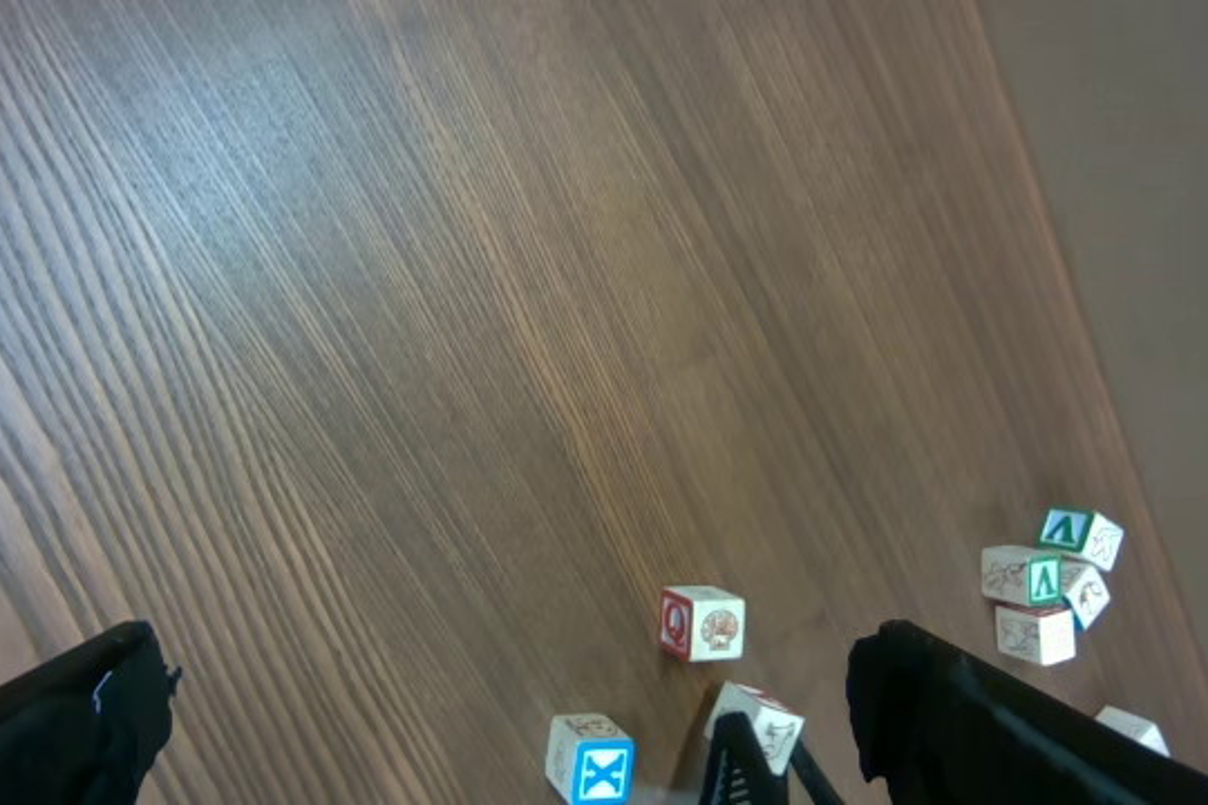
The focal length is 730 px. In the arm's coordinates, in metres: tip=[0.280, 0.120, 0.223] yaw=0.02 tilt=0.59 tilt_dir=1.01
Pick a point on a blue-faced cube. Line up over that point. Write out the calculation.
Blue-faced cube: at (591, 756)
Where the gripper would land: (330, 491)
Error right in the picture ≈ 0.115 m
Error up in the picture ≈ -0.119 m
Picture right, in the arm's axes = (cos(yaw), sin(yaw)) = (cos(0.02), sin(0.02)) = (1.000, 0.020)
Picture up, in the arm's axes = (-sin(yaw), cos(yaw)) = (-0.020, 1.000)
Move = error right × picture right + error up × picture up = 0.115 × (1.000, 0.020) + (-0.119) × (-0.020, 1.000) = (0.117, -0.117) m
Target = tip + move = (0.280, 0.120) + (0.117, -0.117) = (0.397, 0.003) m
Distance to move = √(0.117² + (-0.117)²) = 0.165 m
Already lined up (within 0.02 m)? 0.165 ≥ 0.02, so no
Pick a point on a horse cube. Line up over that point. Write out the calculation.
Horse cube: at (694, 604)
Where the gripper would land: (330, 491)
Error right in the picture ≈ 0.169 m
Error up in the picture ≈ -0.054 m
Picture right, in the arm's axes = (cos(yaw), sin(yaw)) = (cos(0.02), sin(0.02)) = (1.000, 0.020)
Picture up, in the arm's axes = (-sin(yaw), cos(yaw)) = (-0.020, 1.000)
Move = error right × picture right + error up × picture up = 0.169 × (1.000, 0.020) + (-0.054) × (-0.020, 1.000) = (0.170, -0.051) m
Target = tip + move = (0.280, 0.120) + (0.170, -0.051) = (0.450, 0.069) m
Distance to move = √(0.170² + (-0.051)²) = 0.177 m
Already lined up (within 0.02 m)? 0.177 ≥ 0.02, so no
